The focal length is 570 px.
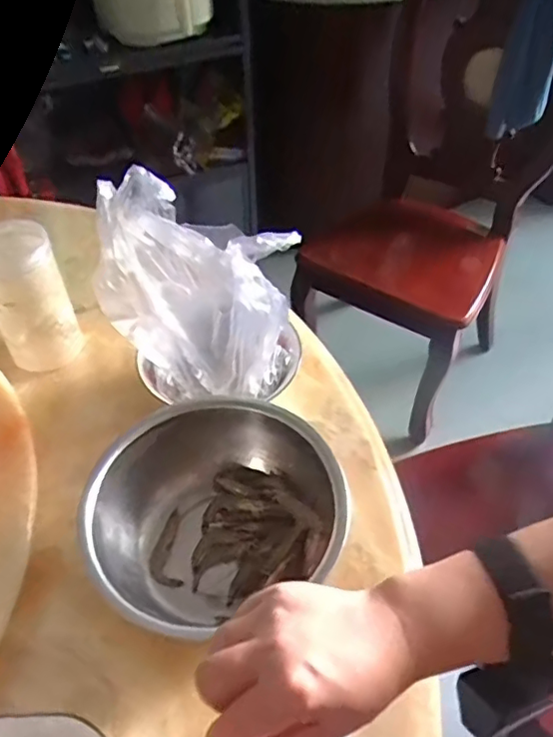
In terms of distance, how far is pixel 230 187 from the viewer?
1.813m

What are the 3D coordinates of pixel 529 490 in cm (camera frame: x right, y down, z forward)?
(44.7, 21.6, 101.4)

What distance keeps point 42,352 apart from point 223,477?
267 mm

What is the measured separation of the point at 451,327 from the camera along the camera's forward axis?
126.8 centimetres

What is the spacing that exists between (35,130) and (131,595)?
1441mm

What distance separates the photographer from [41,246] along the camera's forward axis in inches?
23.68

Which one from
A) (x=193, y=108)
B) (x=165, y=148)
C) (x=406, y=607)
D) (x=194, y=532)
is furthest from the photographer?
(x=165, y=148)

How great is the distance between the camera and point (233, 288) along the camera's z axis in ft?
1.563

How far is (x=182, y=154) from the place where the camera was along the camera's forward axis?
5.215ft

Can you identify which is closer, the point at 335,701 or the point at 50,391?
the point at 335,701

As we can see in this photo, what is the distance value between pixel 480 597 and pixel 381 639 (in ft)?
0.196

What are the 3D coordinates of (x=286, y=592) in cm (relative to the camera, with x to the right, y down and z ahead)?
(0.6, 12.7, 32.5)

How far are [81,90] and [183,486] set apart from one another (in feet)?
4.270

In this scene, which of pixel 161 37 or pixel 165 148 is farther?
pixel 165 148

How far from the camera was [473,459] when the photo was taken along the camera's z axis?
1.036m

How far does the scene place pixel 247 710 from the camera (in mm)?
292

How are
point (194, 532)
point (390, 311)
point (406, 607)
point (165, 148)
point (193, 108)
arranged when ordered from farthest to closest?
point (165, 148), point (193, 108), point (390, 311), point (194, 532), point (406, 607)

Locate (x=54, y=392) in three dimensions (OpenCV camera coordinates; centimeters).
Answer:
(-25.0, 2.8, 64.6)

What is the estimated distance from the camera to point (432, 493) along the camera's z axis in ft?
3.333

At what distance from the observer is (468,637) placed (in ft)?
1.023

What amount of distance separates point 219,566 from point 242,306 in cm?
22.8

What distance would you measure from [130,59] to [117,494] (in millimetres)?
1458

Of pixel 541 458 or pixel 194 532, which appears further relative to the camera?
pixel 541 458
